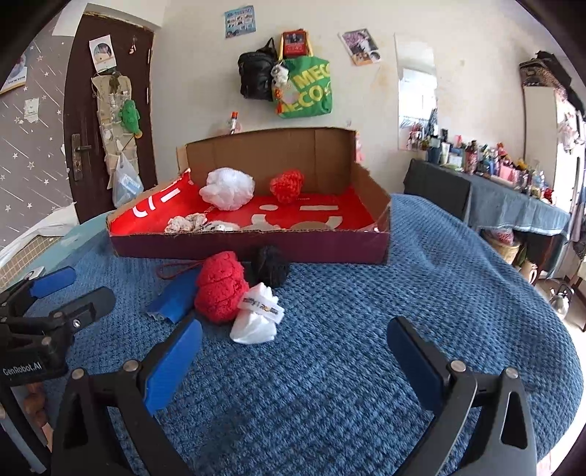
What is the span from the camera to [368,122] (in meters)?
1.164

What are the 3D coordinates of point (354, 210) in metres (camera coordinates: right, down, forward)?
(0.093, -0.067, 0.330)

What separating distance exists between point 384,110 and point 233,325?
58.15 inches

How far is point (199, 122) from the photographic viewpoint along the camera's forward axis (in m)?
1.229

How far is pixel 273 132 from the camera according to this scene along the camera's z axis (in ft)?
1.278

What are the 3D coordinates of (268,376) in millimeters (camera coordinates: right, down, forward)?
(-15, 74, 121)

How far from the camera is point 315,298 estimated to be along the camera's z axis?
7.27 inches

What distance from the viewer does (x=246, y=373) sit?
0.403 feet

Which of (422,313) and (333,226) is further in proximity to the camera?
(333,226)

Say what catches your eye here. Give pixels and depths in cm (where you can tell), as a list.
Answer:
- shallow cardboard box (249,249)
- white rolled cloth (258,315): 14.2 cm
- cluttered side table (513,183)
- white mesh puff (227,189)
- cream scrunchie (187,223): 28.9 cm
- red fluffy ball (220,286): 15.8 cm

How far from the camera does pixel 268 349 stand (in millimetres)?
140

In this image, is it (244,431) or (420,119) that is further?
(420,119)

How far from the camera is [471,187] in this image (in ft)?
2.195

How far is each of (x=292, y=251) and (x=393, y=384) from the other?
149 mm

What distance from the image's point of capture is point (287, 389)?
11.3 cm

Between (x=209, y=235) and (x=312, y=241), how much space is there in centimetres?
10.1

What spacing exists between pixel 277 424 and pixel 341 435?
0.034 m

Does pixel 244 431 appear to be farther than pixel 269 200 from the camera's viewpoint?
No
